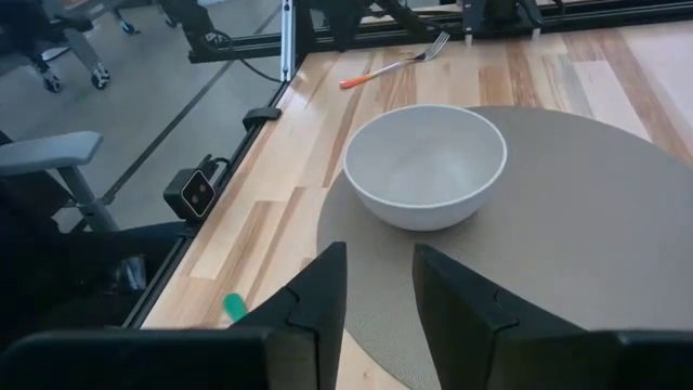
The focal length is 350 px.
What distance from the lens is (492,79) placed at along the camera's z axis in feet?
1.722

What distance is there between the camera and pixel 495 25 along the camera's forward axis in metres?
0.598

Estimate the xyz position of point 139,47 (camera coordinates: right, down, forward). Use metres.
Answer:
(-2.055, -1.478, 3.431)

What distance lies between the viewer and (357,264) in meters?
0.339

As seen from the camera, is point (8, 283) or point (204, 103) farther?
point (204, 103)

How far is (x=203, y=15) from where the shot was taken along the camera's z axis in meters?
0.709

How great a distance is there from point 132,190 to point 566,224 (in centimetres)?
198.1

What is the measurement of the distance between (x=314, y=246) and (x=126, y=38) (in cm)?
441.9

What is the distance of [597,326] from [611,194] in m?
0.147

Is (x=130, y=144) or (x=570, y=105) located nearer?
(x=570, y=105)

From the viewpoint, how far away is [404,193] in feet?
1.293

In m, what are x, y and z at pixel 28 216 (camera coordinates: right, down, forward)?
(-0.574, 0.034, 0.626)

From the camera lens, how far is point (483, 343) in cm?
6.2

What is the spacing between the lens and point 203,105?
232.6cm

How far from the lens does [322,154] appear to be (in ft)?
1.559

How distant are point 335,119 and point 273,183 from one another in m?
0.146

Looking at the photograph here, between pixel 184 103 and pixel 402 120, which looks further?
pixel 184 103

